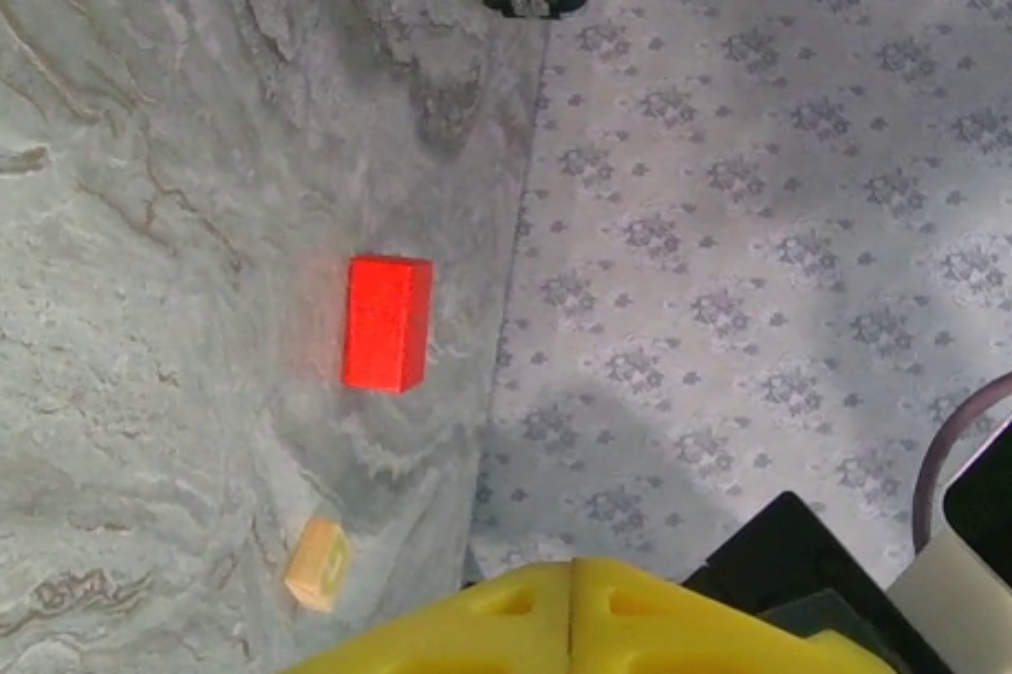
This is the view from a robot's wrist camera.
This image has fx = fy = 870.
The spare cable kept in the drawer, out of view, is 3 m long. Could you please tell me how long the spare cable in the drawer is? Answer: 3 m
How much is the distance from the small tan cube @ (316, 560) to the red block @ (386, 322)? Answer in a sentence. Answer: The direct distance between the small tan cube @ (316, 560) and the red block @ (386, 322) works out to 10.7 cm.
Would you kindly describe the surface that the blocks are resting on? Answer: A grey, marble-patterned surface
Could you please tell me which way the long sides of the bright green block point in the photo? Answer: The bright block is actually red, not green, and its long sides run roughly up and down the photo.
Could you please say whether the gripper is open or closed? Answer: The gripper appears closed, with its two yellow jaws meeting.
